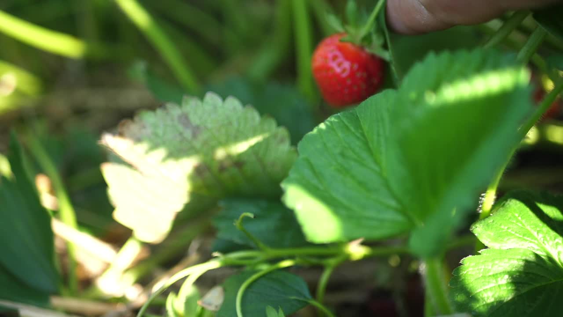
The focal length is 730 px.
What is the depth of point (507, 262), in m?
0.202
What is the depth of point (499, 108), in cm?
15.8
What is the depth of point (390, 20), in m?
0.225
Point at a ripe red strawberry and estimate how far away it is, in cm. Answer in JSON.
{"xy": [345, 71], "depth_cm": 24.6}
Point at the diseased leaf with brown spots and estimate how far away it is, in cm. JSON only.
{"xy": [192, 162], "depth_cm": 24.1}
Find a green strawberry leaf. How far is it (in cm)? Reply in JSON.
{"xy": [410, 153], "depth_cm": 16.5}
